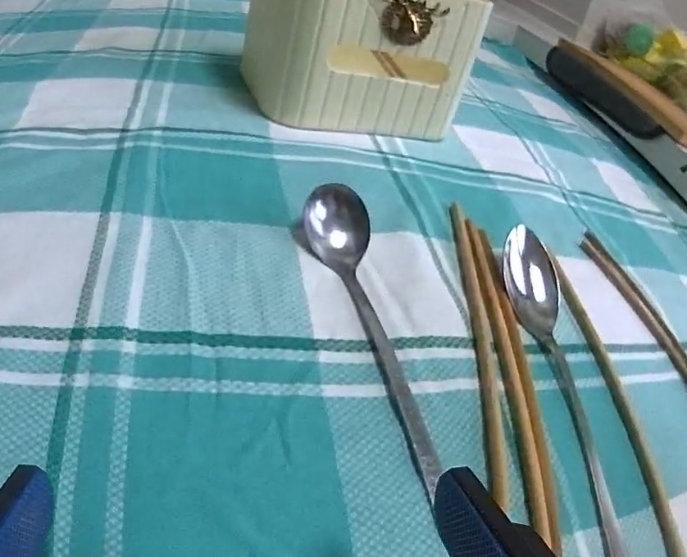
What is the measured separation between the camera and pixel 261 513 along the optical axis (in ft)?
0.48

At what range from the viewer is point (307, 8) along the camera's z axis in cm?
29.1

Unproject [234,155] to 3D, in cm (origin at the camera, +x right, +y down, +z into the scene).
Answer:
(-6.4, -7.6, 29.8)

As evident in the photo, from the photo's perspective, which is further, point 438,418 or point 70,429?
point 438,418

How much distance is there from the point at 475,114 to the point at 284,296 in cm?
35.2

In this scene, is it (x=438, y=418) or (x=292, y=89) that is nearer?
(x=438, y=418)

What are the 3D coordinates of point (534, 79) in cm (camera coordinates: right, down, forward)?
(31.1, -31.3, 71.8)

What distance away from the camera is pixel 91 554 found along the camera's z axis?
4.66 inches

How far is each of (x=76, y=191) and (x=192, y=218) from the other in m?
0.07

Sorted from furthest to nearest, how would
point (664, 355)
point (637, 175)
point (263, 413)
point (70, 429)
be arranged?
point (637, 175), point (664, 355), point (263, 413), point (70, 429)

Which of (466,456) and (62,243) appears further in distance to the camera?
(62,243)

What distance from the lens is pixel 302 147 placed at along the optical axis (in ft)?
1.07

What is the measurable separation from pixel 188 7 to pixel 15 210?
453 mm

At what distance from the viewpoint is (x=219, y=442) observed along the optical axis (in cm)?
16.1

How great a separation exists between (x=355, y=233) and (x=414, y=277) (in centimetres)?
3.7

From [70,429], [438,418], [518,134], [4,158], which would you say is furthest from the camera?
[518,134]

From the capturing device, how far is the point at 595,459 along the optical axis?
0.20 m

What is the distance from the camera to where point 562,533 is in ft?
0.56

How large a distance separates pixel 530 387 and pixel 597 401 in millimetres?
49

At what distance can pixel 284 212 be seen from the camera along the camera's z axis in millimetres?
267

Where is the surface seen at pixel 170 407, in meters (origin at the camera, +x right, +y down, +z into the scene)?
(-0.060, 0.045, 0.165)

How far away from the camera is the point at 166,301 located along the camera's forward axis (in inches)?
7.88

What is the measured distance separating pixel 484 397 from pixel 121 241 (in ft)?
0.58
